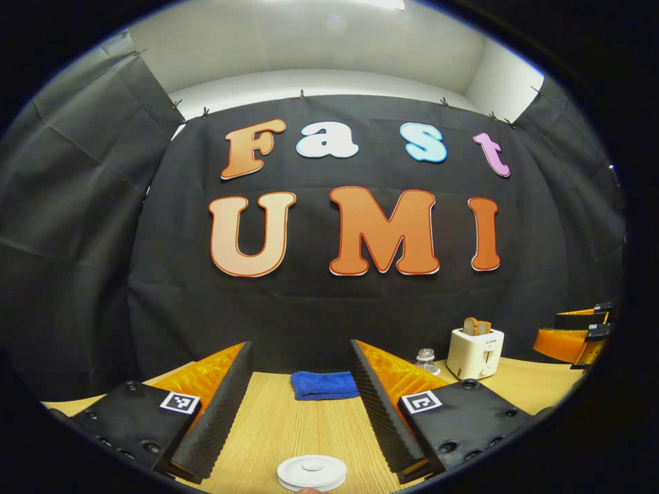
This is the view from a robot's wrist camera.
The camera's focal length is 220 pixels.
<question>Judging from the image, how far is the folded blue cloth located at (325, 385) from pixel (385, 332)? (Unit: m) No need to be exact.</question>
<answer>0.26 m</answer>
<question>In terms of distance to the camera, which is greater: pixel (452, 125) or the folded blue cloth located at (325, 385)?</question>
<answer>pixel (452, 125)</answer>
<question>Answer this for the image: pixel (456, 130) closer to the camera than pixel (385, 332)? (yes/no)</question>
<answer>no</answer>
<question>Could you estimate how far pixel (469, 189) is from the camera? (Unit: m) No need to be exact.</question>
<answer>0.70 m</answer>
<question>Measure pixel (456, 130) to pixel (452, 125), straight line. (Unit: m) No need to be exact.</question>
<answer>0.04 m</answer>
